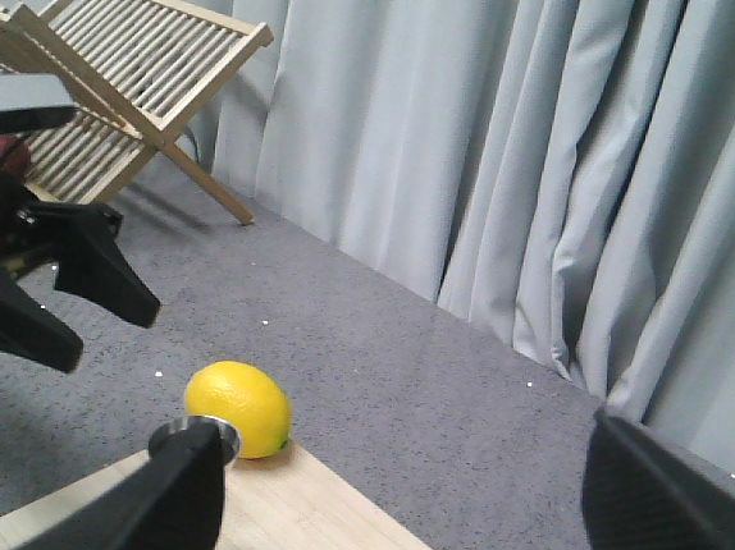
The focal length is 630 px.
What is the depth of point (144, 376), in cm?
57.7
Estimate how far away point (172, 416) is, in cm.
53.8
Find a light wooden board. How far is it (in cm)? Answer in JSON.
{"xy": [305, 546], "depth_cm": 42.6}
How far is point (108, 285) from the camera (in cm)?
36.2
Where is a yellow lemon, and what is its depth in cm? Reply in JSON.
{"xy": [232, 390], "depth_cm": 45.9}
